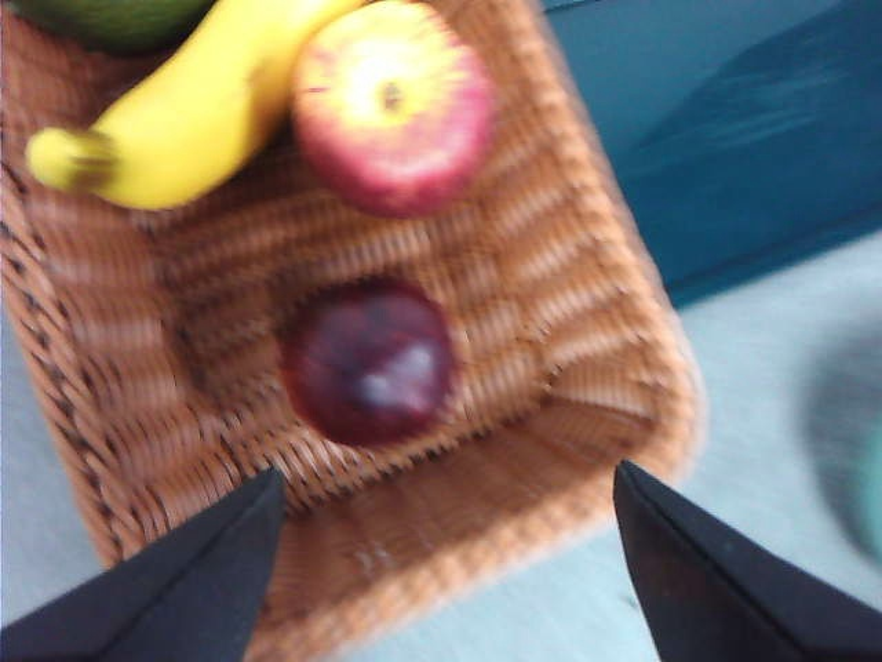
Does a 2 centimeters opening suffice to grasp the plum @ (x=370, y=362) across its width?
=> No
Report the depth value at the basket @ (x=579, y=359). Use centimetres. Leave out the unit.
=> 24.9
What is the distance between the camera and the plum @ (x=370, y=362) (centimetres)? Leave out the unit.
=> 19.1
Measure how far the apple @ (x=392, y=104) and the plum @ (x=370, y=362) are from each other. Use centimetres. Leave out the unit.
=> 8.5
